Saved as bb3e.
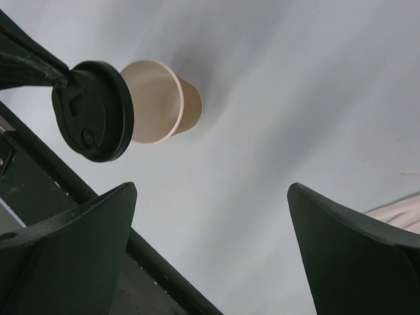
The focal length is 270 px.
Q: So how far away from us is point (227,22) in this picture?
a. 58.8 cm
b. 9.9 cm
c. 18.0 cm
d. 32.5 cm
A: d. 32.5 cm
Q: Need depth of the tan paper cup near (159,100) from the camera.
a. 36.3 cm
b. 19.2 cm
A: a. 36.3 cm
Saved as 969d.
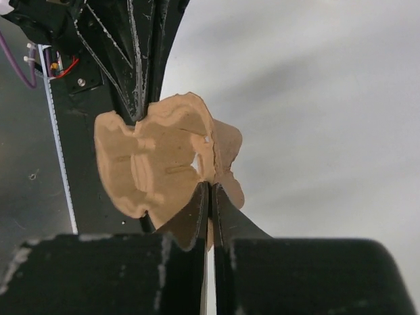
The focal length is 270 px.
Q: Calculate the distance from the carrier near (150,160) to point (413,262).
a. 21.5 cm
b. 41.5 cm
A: b. 41.5 cm
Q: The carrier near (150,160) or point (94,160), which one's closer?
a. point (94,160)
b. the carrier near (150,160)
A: b. the carrier near (150,160)
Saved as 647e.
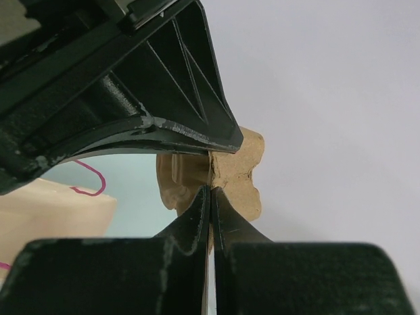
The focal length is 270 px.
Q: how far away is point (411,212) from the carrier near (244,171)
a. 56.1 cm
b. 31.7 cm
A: a. 56.1 cm
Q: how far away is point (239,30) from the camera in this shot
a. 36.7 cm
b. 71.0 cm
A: b. 71.0 cm
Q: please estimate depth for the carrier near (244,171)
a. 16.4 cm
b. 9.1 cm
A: a. 16.4 cm
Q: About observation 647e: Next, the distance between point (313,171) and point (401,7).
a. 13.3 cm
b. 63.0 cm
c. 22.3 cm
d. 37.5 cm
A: d. 37.5 cm
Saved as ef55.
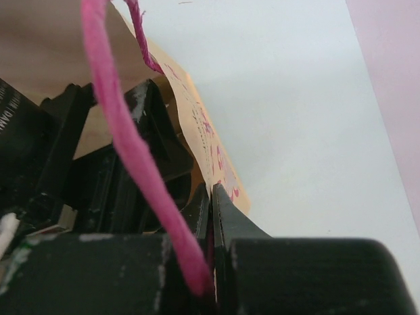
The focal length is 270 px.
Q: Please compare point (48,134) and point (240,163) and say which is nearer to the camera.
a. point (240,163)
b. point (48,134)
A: b. point (48,134)
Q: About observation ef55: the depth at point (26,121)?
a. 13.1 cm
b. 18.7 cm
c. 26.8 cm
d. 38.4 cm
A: a. 13.1 cm
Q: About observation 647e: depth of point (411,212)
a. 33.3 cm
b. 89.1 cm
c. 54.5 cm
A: c. 54.5 cm
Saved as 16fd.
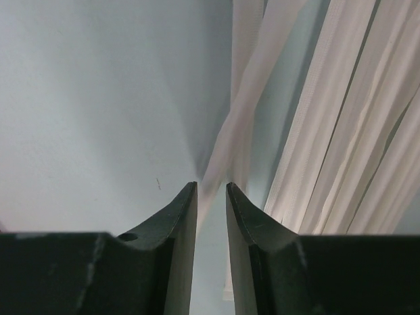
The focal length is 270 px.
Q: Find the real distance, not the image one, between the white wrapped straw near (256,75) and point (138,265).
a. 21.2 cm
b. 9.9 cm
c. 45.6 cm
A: b. 9.9 cm
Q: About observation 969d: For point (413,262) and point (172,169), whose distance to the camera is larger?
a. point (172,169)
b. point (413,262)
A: b. point (413,262)
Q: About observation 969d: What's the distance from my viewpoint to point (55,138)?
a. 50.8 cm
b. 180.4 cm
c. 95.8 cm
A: a. 50.8 cm
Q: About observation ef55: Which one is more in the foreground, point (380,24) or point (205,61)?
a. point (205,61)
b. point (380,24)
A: a. point (205,61)
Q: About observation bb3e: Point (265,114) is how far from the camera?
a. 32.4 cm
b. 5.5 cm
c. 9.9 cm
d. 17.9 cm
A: a. 32.4 cm
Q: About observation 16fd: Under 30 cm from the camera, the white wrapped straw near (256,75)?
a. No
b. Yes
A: b. Yes
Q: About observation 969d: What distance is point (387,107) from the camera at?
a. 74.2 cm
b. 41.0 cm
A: b. 41.0 cm
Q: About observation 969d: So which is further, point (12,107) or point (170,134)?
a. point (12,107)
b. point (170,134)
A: a. point (12,107)
